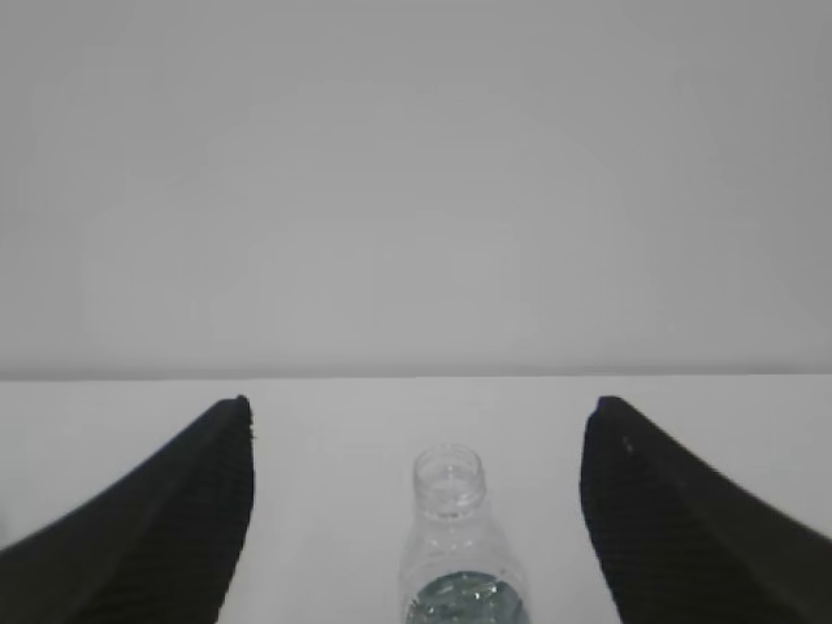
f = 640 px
Prompt: What's the vertical misalignment between the gripper heading and the bottle, seen in the wrist cam?
Response: 0.175 m down

Prompt: How far left or right should I steer the arm to line up with the bottle?
Response: 0.023 m to the right

Prompt: How far ahead along the tool axis is the bottle from the TCP?
Response: 0.108 m

